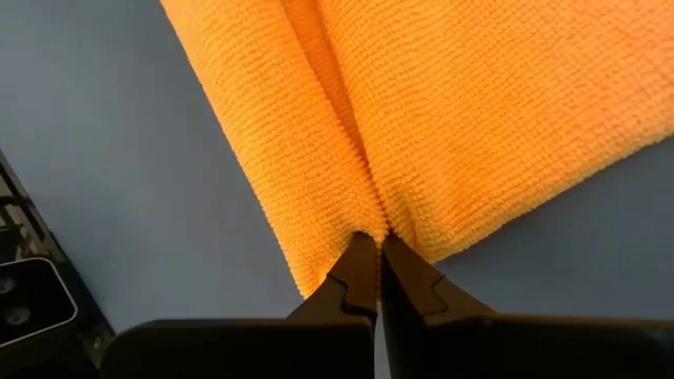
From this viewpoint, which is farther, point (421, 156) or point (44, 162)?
point (44, 162)

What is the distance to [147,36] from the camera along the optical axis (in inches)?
6.32

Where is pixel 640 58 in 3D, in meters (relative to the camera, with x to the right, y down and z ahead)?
(0.073, -0.032, 0.082)

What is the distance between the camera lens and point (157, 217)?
6.22 inches

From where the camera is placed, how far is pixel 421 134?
0.322 feet

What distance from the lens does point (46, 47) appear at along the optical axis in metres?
0.193

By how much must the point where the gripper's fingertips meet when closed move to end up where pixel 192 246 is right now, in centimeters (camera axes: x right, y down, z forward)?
(-7.5, 0.6, 4.0)

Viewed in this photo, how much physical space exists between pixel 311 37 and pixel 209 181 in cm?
7.5

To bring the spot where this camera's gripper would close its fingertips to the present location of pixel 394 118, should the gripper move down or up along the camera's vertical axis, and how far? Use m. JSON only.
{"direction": "up", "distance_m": 0.039}

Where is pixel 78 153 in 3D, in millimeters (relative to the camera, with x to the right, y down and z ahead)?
(-140, -20, 181)

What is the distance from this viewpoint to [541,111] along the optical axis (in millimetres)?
90

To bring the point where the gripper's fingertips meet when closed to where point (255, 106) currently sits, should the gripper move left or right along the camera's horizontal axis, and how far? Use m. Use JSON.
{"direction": "left", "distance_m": 0.036}

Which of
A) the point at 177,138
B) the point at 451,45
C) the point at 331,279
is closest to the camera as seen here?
the point at 331,279

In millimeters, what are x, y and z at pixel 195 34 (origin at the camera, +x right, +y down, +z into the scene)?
(-45, -49, 105)

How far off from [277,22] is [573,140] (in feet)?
0.287

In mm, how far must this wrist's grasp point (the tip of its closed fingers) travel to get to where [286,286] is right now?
41

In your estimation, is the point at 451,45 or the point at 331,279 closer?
the point at 331,279

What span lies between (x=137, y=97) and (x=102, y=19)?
0.051 m

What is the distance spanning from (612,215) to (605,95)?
0.032 meters

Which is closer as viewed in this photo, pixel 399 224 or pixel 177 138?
pixel 399 224

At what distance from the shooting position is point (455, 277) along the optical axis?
106 mm

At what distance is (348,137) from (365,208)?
2.3 cm

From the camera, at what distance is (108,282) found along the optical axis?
0.562ft

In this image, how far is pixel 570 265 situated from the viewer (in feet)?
0.310

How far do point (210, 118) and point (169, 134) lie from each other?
0.082 feet

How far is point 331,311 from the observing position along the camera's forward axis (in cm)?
6.0

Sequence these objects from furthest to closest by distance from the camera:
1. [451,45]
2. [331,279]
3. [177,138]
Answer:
[177,138] → [451,45] → [331,279]
